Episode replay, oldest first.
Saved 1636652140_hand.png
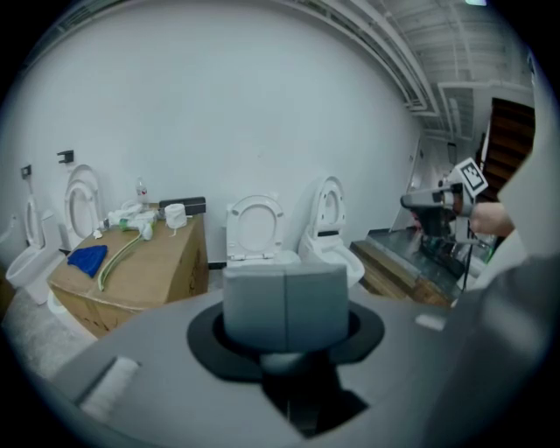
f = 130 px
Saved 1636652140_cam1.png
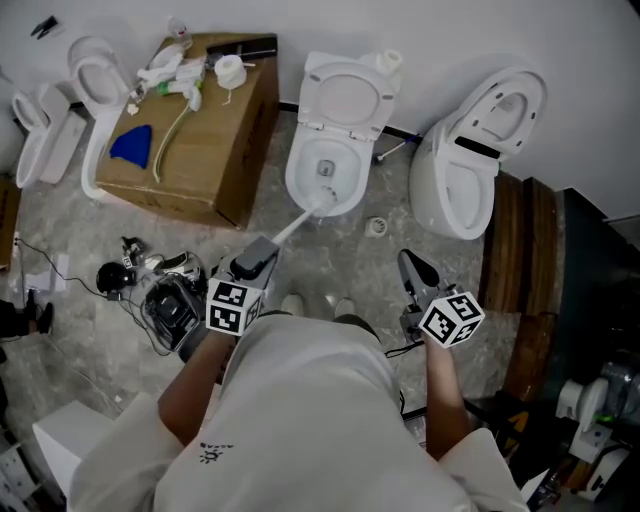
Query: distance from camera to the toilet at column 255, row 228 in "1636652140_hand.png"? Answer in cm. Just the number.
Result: 79.3
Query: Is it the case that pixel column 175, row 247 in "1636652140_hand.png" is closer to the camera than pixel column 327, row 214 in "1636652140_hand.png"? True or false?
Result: true
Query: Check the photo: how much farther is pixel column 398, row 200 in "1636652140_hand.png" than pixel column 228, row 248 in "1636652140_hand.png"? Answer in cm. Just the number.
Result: 124.0
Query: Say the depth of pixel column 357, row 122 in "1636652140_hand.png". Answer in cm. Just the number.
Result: 105.8
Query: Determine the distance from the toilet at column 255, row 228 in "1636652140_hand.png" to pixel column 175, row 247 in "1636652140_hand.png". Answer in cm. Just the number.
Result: 44.2
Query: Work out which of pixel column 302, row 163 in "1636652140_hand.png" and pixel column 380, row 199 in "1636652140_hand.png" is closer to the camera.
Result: pixel column 302, row 163 in "1636652140_hand.png"
